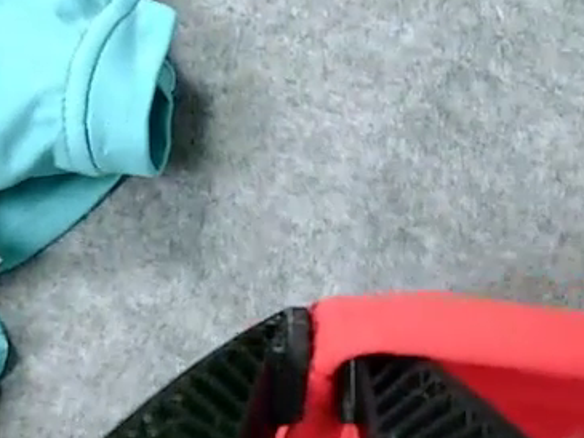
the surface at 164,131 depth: 0.258 meters
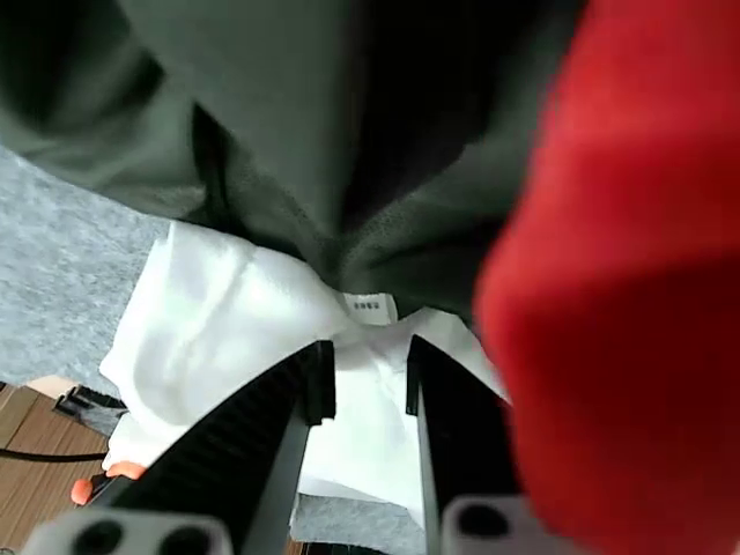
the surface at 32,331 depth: 0.231 meters
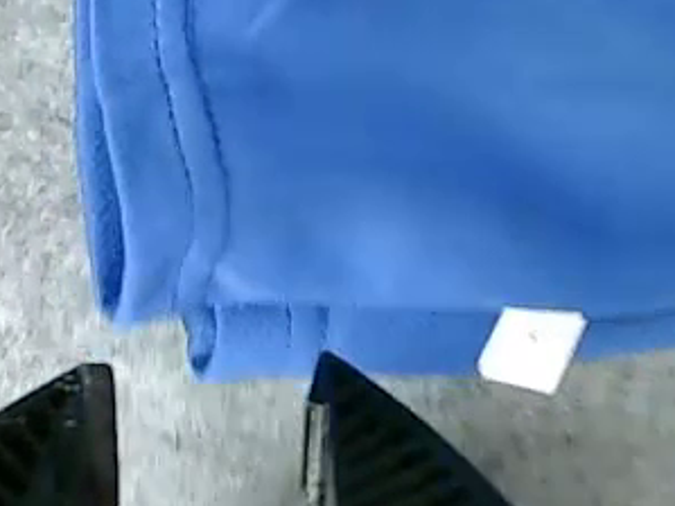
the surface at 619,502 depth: 0.245 meters
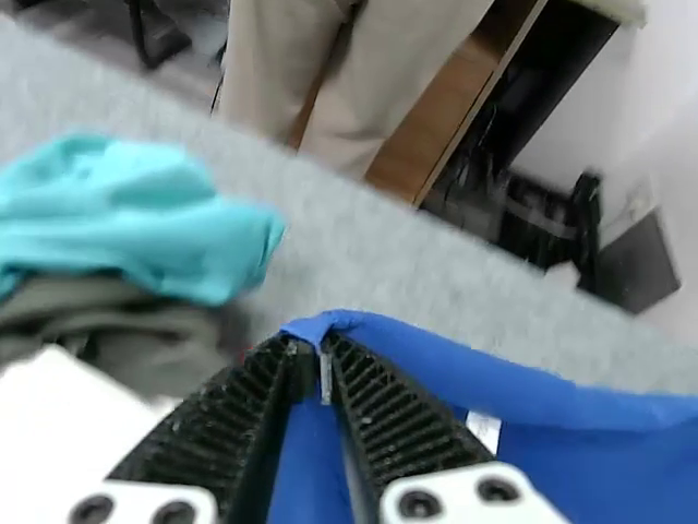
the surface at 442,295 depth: 0.373 meters
